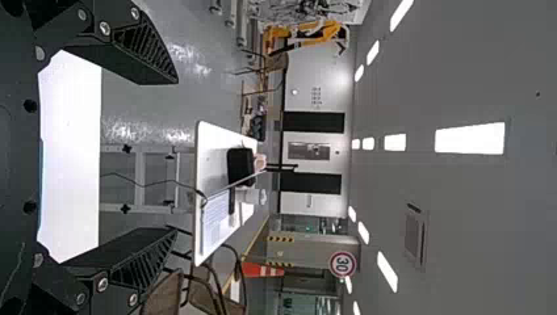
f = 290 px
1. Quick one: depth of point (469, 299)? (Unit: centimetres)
It's about 264.9 centimetres away.
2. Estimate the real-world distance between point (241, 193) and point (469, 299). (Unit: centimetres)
Straight line: 252.3 centimetres.
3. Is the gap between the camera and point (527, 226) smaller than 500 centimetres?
Yes
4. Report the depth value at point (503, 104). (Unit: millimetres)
Its depth is about 2294 millimetres.
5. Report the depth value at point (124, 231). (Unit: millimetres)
It's about 1774 millimetres away.
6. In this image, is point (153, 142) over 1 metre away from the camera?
Yes
